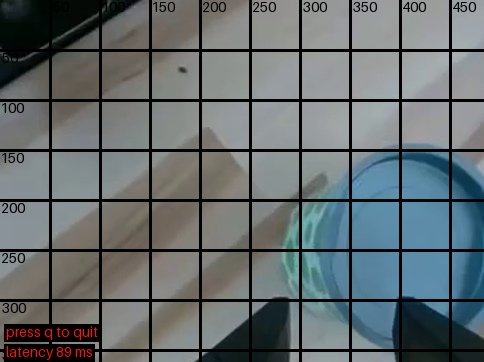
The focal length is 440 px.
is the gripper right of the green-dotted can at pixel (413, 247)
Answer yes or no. No.
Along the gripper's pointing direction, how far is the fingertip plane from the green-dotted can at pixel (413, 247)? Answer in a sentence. To be level with the green-dotted can at pixel (413, 247), the gripper must still advance 0.033 m.
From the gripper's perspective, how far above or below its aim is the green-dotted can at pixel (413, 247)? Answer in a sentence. In the gripper frame, the vertical correction needed to align with the green-dotted can at pixel (413, 247) is 0.005 m up.
